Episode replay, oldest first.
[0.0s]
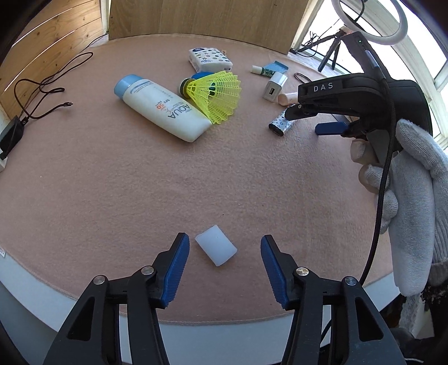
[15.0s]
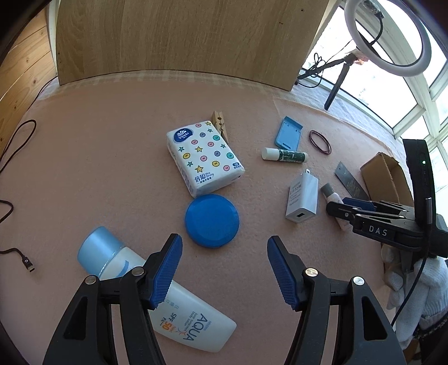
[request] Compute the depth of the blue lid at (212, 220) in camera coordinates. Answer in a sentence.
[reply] I'd say 15.3 cm.
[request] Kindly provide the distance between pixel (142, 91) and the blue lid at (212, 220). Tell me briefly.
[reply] ~24.0 cm
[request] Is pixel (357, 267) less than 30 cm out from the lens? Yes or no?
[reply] yes
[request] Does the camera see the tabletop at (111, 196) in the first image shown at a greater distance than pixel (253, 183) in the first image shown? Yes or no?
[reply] no
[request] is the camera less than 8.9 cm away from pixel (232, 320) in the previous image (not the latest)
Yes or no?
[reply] no
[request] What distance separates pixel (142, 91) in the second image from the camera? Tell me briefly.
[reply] Approximately 22.6 cm.
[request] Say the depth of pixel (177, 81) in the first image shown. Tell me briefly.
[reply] Looks like 21.6 cm.
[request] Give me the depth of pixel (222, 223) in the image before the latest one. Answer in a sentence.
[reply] Its depth is about 15.1 cm.
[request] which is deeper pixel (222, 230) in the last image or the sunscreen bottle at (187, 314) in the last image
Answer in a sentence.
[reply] I think pixel (222, 230) in the last image.
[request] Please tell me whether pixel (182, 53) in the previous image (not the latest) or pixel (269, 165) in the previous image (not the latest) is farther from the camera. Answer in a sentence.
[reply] Pixel (182, 53) in the previous image (not the latest) is more distant.
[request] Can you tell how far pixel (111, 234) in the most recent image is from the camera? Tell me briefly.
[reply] Approximately 12.1 cm.
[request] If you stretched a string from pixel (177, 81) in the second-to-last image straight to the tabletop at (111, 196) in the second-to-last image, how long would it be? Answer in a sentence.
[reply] The distance is about 19.1 cm.
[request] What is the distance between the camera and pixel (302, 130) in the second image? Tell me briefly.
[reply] Looks like 27.6 cm.
